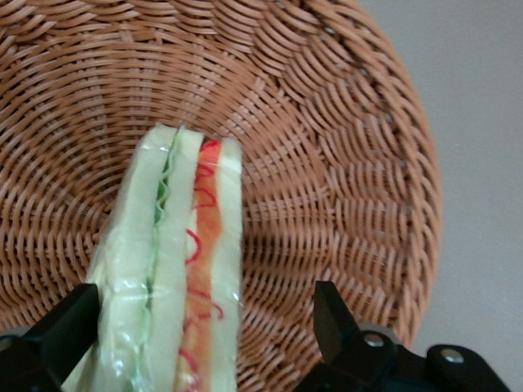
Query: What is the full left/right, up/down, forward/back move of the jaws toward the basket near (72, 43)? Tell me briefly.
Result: Should be 6.9 cm left, 11.1 cm up and 3.5 cm forward.
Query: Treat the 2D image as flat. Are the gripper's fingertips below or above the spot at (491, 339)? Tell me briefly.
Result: In the 2D image, the gripper's fingertips are above the spot at (491, 339).
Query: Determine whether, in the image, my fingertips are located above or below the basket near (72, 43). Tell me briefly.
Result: The fingertips appear below the basket near (72, 43) in the image.
